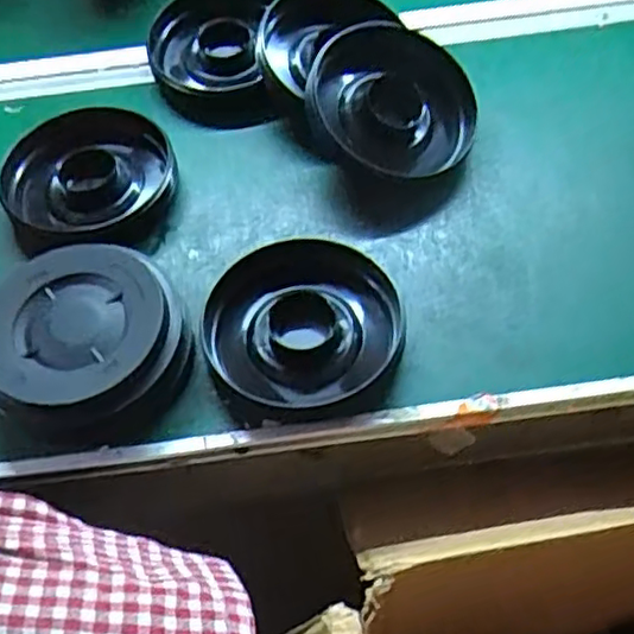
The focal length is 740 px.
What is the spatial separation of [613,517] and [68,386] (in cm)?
32.2

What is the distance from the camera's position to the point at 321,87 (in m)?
0.547

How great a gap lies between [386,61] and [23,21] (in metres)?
0.341

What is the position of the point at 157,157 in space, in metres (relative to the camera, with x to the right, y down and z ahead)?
(-0.117, -0.117, 0.543)

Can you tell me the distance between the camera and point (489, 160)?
548mm

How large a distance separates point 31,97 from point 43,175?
11.3 centimetres

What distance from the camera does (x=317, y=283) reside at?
480mm

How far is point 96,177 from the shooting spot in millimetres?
543

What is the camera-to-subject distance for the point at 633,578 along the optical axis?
2.096 feet

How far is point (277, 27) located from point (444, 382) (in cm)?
32.2

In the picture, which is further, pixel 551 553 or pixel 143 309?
pixel 551 553

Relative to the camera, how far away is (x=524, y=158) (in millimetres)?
552

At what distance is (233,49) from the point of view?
0.604 m

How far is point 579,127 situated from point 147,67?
350 millimetres

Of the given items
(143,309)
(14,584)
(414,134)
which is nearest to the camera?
(14,584)

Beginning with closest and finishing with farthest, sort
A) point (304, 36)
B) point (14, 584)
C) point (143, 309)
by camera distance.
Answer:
point (14, 584), point (143, 309), point (304, 36)

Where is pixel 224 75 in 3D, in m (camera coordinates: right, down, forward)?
(-0.074, -0.195, 0.598)

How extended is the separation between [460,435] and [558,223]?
0.565ft

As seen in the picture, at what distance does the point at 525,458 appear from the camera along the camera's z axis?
591 millimetres

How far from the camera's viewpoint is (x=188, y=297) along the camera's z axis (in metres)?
0.492

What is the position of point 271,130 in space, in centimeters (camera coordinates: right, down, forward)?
(-3.6, -14.7, 58.1)

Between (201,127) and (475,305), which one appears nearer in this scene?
(475,305)

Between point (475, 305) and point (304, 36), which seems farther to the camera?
point (304, 36)
